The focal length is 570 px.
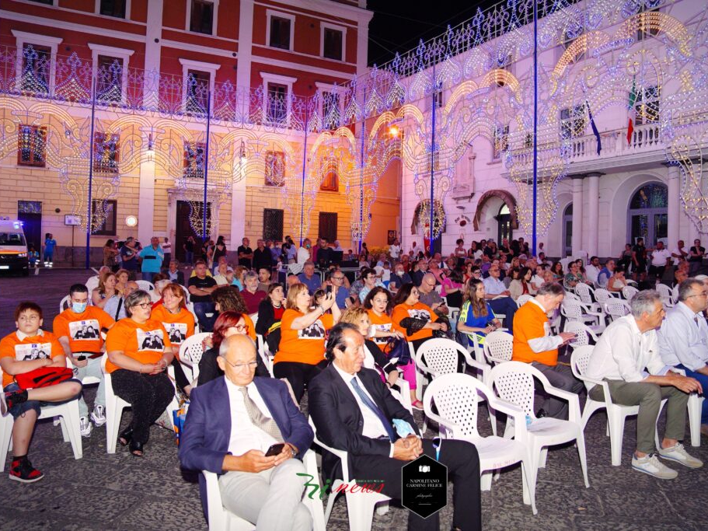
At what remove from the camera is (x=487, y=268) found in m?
12.4

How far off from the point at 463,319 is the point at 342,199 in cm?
2225

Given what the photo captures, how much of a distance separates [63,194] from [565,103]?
769 inches

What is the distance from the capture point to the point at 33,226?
75.5 ft

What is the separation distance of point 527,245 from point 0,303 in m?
13.1

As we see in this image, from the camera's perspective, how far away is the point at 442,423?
11.8 ft

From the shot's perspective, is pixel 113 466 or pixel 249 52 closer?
pixel 113 466

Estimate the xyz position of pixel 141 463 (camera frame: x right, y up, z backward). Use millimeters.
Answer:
(-1561, -1459, -4200)

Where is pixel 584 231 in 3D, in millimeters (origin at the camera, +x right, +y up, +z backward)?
(7807, 1156, -19023)

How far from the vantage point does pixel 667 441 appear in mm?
4333

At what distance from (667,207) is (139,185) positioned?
20075mm

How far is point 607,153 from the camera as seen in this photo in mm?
17072

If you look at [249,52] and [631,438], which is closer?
[631,438]

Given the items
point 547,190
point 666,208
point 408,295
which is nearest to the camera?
point 408,295

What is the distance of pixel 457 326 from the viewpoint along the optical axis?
6609mm

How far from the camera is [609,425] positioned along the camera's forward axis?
428 centimetres

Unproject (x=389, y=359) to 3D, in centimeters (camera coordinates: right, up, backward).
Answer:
(33, -87, -521)

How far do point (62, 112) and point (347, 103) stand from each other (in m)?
9.96

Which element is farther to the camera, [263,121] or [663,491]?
[263,121]

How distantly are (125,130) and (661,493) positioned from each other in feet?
79.9

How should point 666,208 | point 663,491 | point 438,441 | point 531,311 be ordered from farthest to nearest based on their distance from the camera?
point 666,208 → point 531,311 → point 663,491 → point 438,441

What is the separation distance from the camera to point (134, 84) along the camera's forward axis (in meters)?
23.8

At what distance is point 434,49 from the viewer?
47.5 ft
